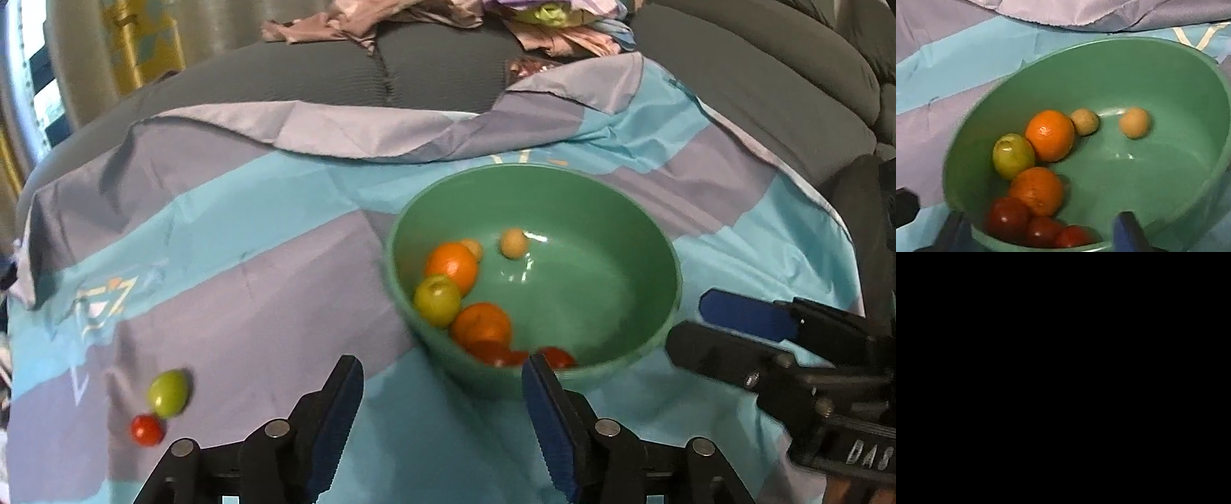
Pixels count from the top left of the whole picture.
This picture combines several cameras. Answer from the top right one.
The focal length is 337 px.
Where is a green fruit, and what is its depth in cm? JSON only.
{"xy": [1014, 155], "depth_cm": 26.8}
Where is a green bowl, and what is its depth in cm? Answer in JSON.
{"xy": [1208, 105], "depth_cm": 22.2}
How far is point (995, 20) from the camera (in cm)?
56.3
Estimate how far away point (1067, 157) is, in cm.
30.0
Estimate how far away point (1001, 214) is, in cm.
22.7
